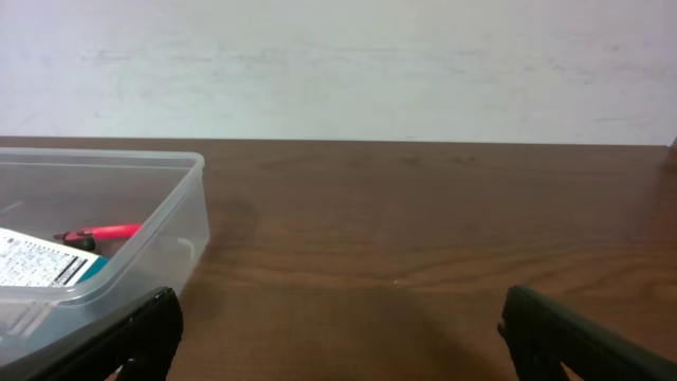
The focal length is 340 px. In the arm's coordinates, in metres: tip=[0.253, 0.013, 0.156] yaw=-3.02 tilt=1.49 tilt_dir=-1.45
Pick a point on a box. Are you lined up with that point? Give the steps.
Box: pixel (71, 189)
Spot straight below the gripper: below the picture
Offset right in the picture ≈ -0.296 m
Offset up in the picture ≈ 0.260 m
Picture right, in the arm's axes = (cos(yaw), sin(yaw)) = (cos(-3.02), sin(-3.02)) = (-0.993, -0.121)
Picture up, in the arm's axes = (-sin(yaw), cos(yaw)) = (0.121, -0.993)
Move = offset right × picture right + offset up × picture up = -0.296 × (-0.993, -0.121) + 0.260 × (0.121, -0.993) = (0.325, -0.222) m
Goal = tip + move = (0.253, 0.013) + (0.325, -0.222) = (0.578, -0.209) m
Length of the move = √(0.325² + (-0.222)²) = 0.394 m
Lined up (within 0.02 m)? 0.394 ≥ 0.02, so no
